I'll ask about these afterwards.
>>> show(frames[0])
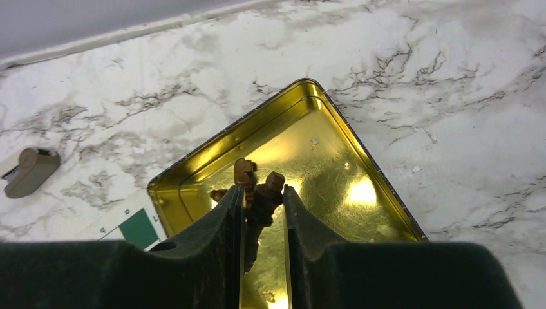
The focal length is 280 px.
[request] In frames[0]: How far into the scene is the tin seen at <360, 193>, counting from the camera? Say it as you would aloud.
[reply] Twenty-four centimetres
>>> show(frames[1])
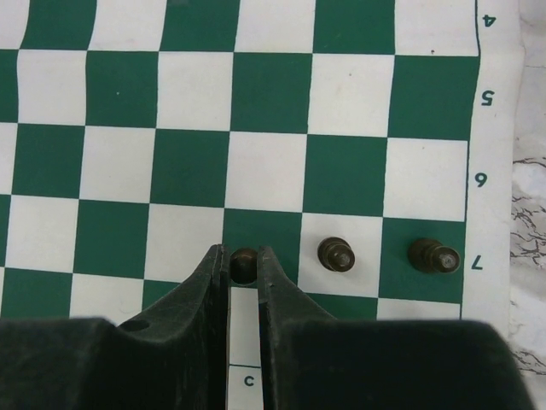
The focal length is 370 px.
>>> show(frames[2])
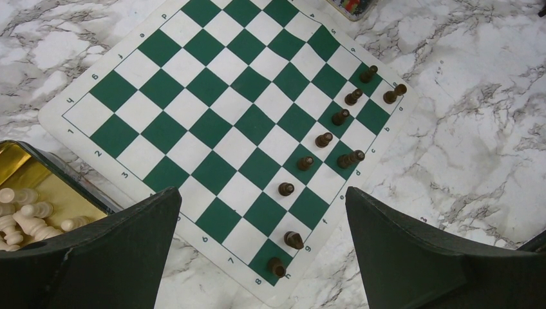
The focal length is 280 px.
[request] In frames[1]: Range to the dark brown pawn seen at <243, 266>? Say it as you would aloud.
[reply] Fourteen centimetres
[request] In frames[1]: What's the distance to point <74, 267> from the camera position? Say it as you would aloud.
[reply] Eighteen centimetres
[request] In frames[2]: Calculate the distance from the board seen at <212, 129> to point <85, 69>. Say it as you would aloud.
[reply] Sixteen centimetres
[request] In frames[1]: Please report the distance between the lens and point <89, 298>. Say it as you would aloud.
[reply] Eighteen centimetres
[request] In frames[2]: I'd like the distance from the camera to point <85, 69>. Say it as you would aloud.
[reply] Thirty-one centimetres
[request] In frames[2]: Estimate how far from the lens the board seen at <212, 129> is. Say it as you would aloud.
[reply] Thirty-two centimetres
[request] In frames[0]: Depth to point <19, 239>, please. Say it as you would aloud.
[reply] Thirty-three centimetres
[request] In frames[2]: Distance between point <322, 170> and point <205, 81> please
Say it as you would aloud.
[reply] Eighteen centimetres
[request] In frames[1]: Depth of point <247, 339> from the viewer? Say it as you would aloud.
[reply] Seventeen centimetres
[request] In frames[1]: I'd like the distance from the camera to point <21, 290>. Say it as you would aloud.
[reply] Eighteen centimetres
